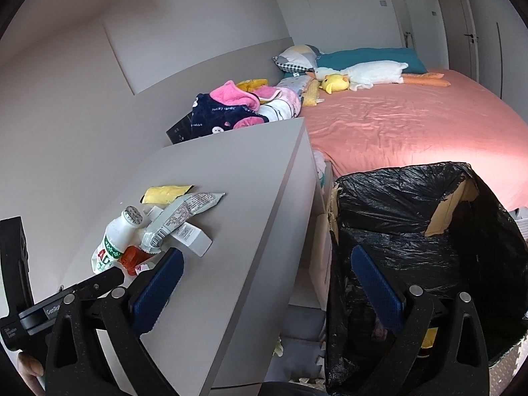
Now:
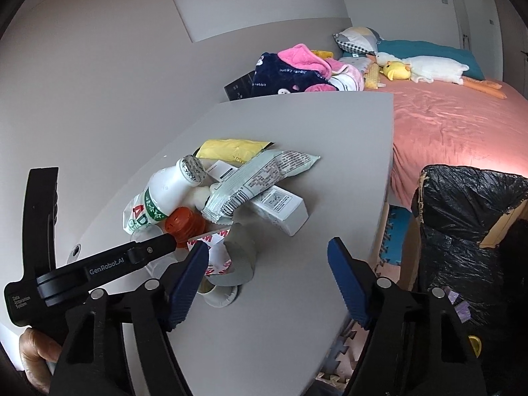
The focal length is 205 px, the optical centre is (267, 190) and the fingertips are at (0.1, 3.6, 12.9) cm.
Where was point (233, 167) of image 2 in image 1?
[162, 211]
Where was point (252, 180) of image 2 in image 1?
[169, 220]
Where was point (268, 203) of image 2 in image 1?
[181, 235]
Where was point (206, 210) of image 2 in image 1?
[142, 245]
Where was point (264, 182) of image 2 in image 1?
[177, 221]
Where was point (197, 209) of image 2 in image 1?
[138, 245]
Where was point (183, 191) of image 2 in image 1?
[130, 233]
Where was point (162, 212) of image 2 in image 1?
[118, 250]
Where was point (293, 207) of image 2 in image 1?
[194, 237]
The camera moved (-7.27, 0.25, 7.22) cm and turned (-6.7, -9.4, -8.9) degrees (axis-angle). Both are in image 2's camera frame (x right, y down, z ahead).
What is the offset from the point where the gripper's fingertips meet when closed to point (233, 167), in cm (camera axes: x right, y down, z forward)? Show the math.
Same point in image 1: (162, 211)
Lens distortion: too large to triangulate
Estimated depth ≈ 23.5 cm
Right of the camera = (x - centre x) × depth / focal length = (233 - 267) × 23.5 / 205 = -3.9 cm
Down from the camera = (y - centre y) × depth / focal length = (167 - 190) × 23.5 / 205 = -2.6 cm
From the fingertips = (right, down, depth) - fingertips = (-3.9, -2.6, 23.5) - (0.1, 3.6, 12.9) = (-4.0, -6.2, 10.6) cm
Would the fingertips close on that exact spot? no
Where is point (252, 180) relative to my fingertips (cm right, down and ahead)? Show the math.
Same point in image 1: (169, 220)
Lens distortion: too large to triangulate
Estimated depth ≈ 18.0 cm
Right of the camera = (x - centre x) × depth / focal length = (252 - 267) × 18.0 / 205 = -1.3 cm
Down from the camera = (y - centre y) × depth / focal length = (180 - 190) × 18.0 / 205 = -0.9 cm
From the fingertips = (right, down, depth) - fingertips = (-1.3, -0.9, 18.0) - (0.1, 3.6, 12.9) = (-1.4, -4.5, 5.1) cm
Would the fingertips close on that exact spot? no
